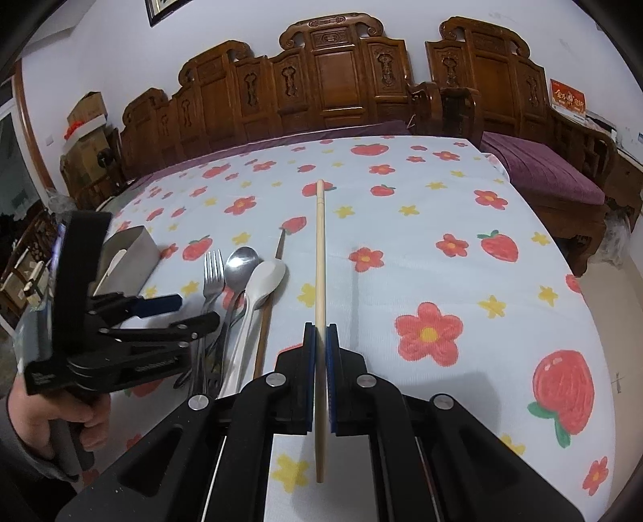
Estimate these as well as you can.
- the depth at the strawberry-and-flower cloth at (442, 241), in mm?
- About 242mm.
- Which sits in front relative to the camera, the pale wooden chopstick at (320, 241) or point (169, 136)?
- The pale wooden chopstick at (320, 241).
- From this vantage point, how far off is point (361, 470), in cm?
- About 11.5cm.
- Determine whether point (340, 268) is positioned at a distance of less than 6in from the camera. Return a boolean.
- False
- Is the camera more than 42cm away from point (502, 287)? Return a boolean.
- False
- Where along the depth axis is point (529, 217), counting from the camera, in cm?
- About 24.3cm.
